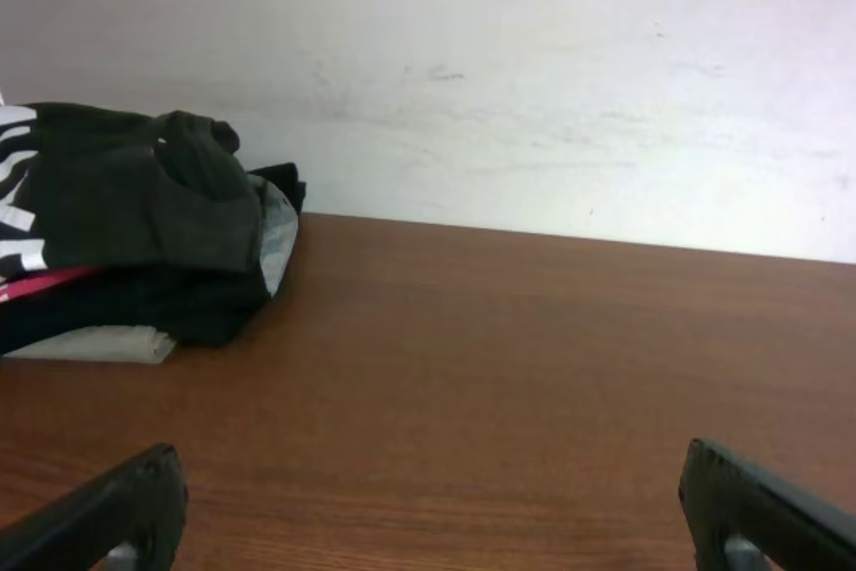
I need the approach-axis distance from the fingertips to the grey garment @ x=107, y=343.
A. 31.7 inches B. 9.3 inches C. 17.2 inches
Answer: B.
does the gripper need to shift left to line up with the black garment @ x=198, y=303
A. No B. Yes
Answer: B.
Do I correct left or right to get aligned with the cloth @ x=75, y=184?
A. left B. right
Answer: A.
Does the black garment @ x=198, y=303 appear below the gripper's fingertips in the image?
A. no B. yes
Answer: A.
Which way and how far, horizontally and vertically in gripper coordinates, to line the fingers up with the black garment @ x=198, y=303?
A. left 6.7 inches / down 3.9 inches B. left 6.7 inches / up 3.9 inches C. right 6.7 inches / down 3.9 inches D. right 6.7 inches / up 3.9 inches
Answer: A.
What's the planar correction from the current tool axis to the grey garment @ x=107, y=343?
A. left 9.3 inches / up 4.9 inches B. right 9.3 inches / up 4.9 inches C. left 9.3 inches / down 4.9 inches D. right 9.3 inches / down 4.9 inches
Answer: C.
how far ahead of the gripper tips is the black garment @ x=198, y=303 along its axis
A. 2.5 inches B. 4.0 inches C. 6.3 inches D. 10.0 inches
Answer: D.
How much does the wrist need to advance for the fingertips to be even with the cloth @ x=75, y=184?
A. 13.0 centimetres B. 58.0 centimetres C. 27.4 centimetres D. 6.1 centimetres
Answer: C.
